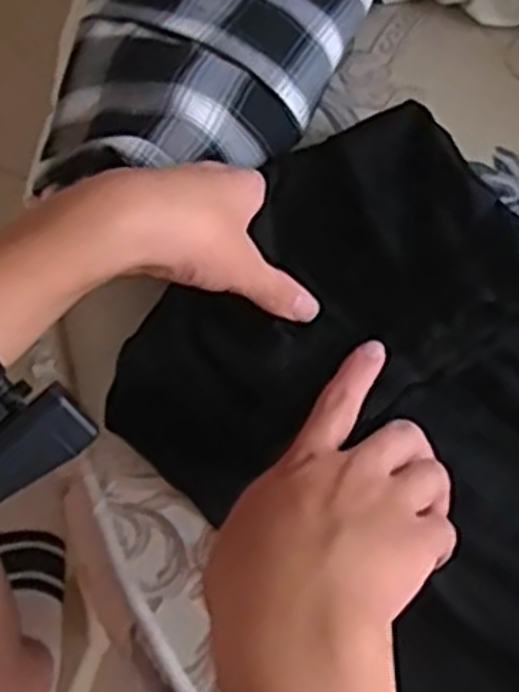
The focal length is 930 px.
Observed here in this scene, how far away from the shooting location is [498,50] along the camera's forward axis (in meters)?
0.589

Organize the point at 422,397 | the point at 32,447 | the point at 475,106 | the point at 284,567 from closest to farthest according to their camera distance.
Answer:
the point at 284,567 → the point at 32,447 → the point at 422,397 → the point at 475,106

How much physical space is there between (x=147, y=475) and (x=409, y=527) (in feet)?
0.598

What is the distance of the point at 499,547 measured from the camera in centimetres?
44.1

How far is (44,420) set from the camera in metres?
0.380

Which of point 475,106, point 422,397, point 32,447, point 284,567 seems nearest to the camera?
point 284,567

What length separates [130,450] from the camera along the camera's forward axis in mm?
511

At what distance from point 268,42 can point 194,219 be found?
0.624 feet

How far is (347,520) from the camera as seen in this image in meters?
0.342

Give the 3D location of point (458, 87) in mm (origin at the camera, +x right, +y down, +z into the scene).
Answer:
(129, -167, 579)

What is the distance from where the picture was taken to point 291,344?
0.451m

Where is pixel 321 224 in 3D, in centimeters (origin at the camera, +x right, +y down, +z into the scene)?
(3.3, -6.4, 48.4)

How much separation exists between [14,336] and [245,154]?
0.623 ft

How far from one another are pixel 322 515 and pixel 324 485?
0.023 metres

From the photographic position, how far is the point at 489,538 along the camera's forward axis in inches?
17.45

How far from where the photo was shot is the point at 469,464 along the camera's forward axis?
1.501ft

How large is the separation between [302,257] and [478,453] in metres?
0.132

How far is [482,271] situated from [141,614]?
23.8 cm

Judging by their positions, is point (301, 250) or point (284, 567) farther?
point (301, 250)

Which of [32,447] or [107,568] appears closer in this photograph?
[32,447]

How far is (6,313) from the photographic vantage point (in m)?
0.357

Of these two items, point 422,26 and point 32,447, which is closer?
point 32,447

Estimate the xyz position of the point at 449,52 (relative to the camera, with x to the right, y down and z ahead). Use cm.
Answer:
(12.6, -19.5, 59.2)
